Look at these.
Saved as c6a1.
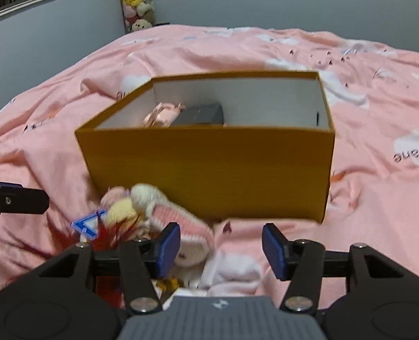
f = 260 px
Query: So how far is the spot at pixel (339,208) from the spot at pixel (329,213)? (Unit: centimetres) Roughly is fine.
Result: 3 cm
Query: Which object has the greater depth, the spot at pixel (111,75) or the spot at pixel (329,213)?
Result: the spot at pixel (111,75)
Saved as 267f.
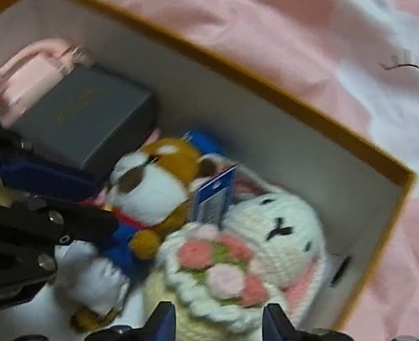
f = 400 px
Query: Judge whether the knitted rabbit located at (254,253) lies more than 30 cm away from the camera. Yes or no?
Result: no
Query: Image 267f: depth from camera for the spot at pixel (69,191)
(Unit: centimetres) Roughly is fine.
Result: 19 cm
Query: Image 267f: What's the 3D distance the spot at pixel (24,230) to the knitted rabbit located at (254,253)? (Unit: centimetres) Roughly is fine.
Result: 12 cm
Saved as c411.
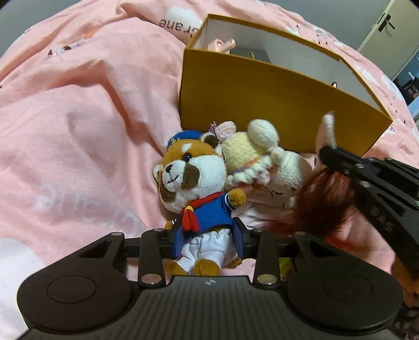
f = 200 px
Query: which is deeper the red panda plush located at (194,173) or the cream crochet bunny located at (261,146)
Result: the cream crochet bunny
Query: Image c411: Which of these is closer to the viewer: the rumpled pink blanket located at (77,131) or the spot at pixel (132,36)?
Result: the rumpled pink blanket located at (77,131)
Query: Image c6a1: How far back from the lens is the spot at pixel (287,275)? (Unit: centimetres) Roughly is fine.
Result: 9 cm
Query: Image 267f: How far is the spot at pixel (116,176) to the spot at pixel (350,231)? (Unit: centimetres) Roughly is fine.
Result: 14 cm
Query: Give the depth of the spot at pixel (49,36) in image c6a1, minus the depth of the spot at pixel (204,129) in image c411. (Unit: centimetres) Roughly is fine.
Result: 102 cm
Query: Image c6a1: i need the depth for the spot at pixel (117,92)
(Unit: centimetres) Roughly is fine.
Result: 50 cm
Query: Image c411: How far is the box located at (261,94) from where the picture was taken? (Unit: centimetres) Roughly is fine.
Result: 20 cm
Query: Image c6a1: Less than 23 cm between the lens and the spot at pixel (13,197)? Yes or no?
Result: yes
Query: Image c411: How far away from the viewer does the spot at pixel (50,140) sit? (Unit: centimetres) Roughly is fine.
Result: 10 cm
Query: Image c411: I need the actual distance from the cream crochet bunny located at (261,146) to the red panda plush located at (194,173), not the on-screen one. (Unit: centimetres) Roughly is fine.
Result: 8 cm
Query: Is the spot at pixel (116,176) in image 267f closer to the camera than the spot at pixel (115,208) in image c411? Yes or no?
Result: no
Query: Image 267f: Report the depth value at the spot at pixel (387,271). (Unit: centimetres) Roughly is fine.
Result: 25 cm
